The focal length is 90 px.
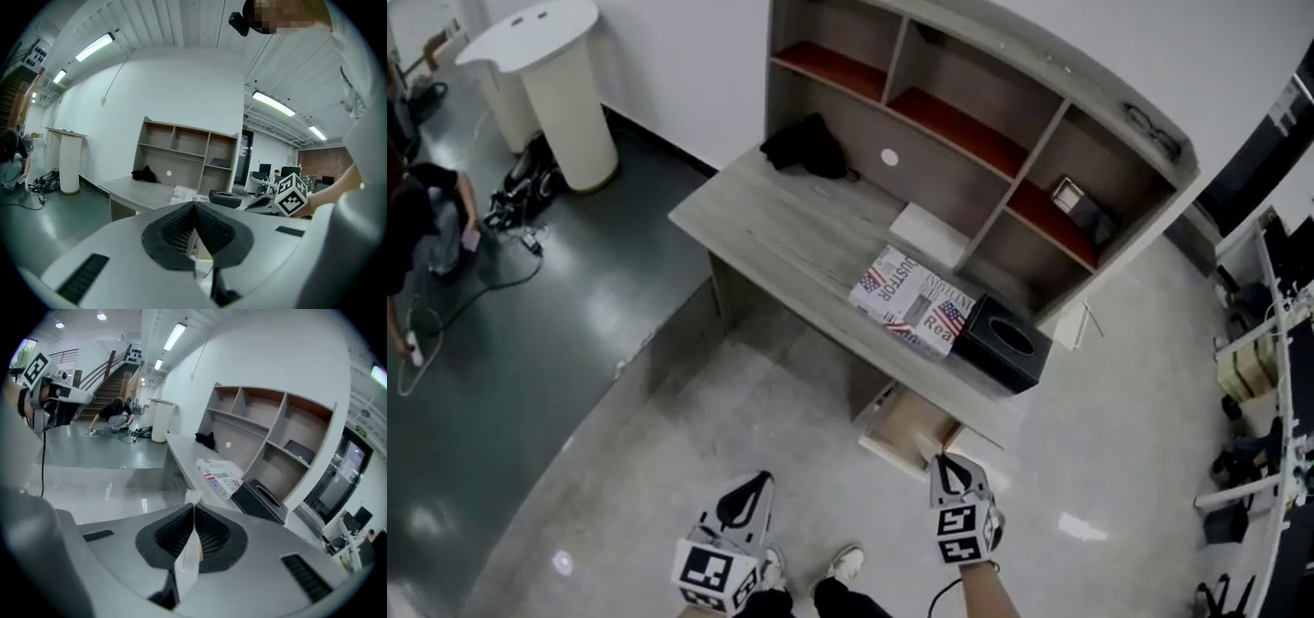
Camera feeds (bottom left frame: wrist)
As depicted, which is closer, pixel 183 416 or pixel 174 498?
pixel 174 498

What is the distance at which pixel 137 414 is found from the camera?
3.727 metres

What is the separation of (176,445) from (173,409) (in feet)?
4.066

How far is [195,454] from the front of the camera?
633 mm

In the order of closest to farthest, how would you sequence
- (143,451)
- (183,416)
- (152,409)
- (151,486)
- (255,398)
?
(255,398)
(151,486)
(143,451)
(183,416)
(152,409)

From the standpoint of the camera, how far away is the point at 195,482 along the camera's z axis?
0.383 metres

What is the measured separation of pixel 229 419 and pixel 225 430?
0.345 ft

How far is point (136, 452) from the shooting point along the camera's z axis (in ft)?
3.844

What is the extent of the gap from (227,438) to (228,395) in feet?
1.385

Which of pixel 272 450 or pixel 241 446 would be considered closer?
pixel 272 450

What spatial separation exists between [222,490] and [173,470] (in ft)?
2.505

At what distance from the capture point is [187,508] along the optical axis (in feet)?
0.311

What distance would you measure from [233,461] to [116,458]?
4.201ft

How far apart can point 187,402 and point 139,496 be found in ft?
5.408

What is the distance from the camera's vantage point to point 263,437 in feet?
1.628

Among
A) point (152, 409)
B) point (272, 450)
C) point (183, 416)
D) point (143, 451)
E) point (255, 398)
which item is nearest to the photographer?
point (272, 450)

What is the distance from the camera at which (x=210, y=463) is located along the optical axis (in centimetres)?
50.4

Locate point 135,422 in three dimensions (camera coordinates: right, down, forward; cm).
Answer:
(-183.5, -121.3, 241.9)

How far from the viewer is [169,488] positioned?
1.186 meters

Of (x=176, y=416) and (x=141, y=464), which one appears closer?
(x=141, y=464)

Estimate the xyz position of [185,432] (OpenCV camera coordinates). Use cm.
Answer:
(-14.7, -47.2, 145.4)

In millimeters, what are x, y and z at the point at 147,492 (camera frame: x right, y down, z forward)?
(-576, 381, 1014)

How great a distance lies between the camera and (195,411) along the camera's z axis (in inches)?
48.41
